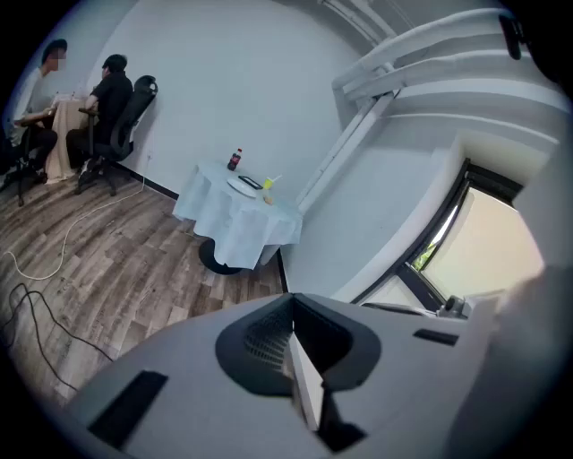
Prompt: How far apart, point to point, are the dark bottle at pixel (x=234, y=162) and point (x=215, y=125)?
Response: Approx. 25.7in.

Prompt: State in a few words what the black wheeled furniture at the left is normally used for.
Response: sitting on

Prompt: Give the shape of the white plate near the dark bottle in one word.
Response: round

Prompt: So how far away from us is the dark bottle at pixel (x=234, y=162) in this picture?
Response: Approx. 33.1in.

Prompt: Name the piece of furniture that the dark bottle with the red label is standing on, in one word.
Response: table

